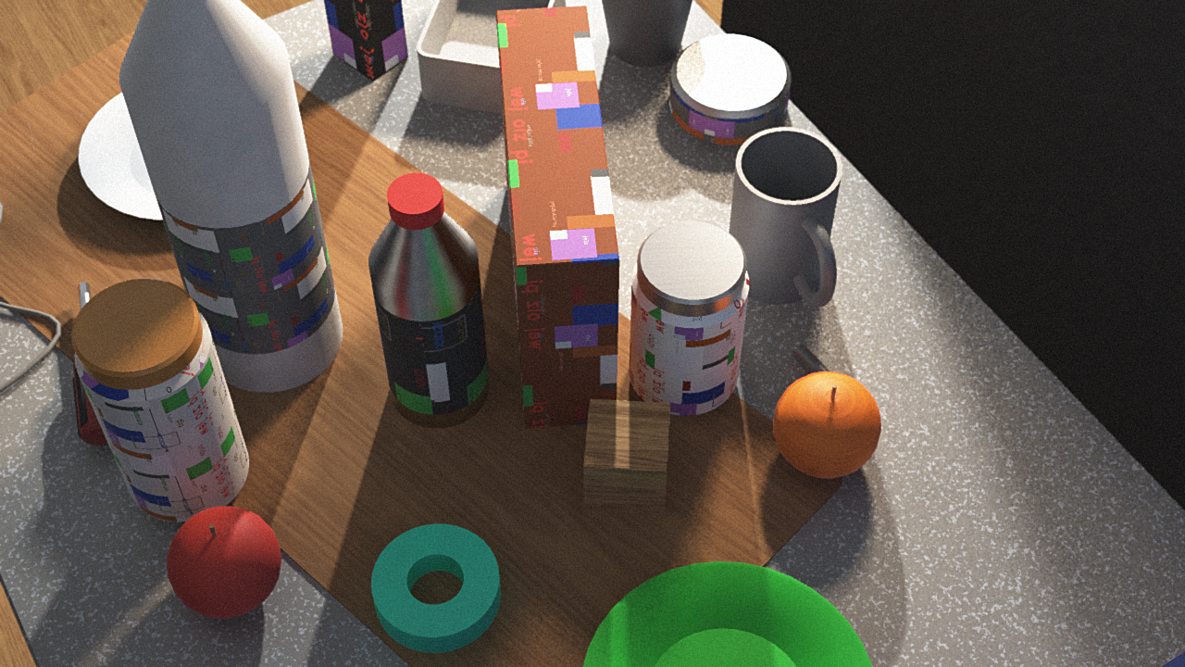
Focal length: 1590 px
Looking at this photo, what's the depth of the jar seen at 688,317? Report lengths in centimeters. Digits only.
91
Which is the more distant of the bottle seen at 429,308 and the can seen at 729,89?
can
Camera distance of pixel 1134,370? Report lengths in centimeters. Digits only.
118
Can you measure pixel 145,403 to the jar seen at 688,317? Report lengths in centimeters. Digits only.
30
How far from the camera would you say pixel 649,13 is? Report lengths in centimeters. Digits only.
113
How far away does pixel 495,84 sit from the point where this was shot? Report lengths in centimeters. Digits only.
113
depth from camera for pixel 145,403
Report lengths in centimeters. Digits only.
84
